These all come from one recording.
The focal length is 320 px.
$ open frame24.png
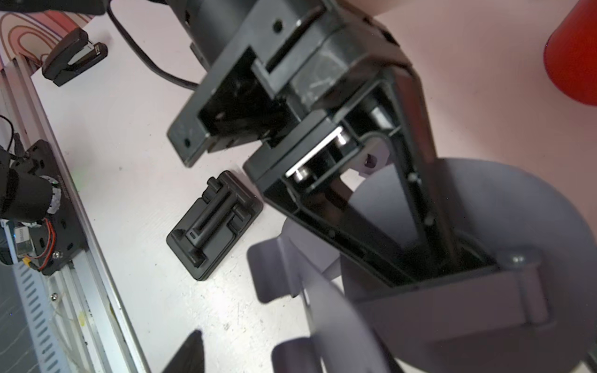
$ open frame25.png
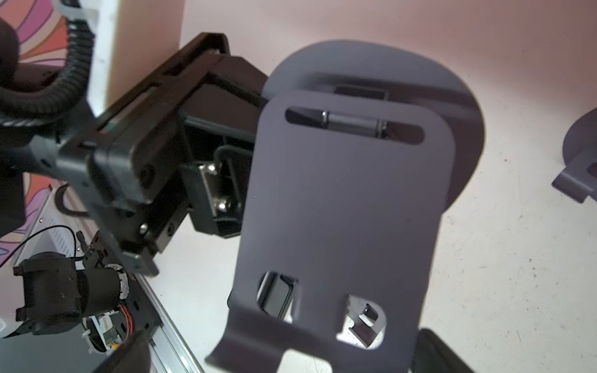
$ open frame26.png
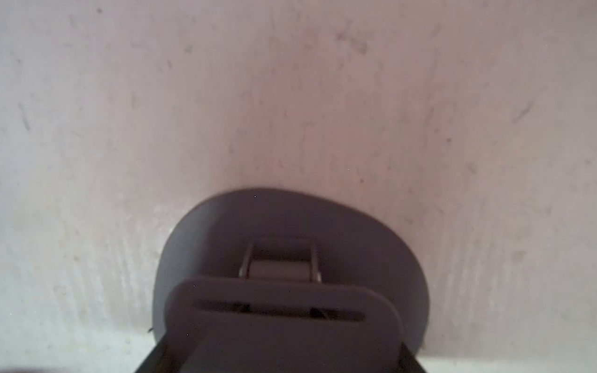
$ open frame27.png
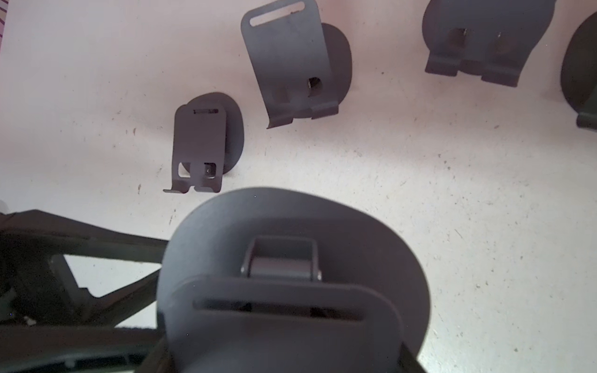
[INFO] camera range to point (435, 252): 260 mm
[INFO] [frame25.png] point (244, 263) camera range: 105 mm
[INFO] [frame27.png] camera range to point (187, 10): 342 mm
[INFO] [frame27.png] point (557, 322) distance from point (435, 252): 86 mm
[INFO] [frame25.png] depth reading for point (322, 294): 99 mm
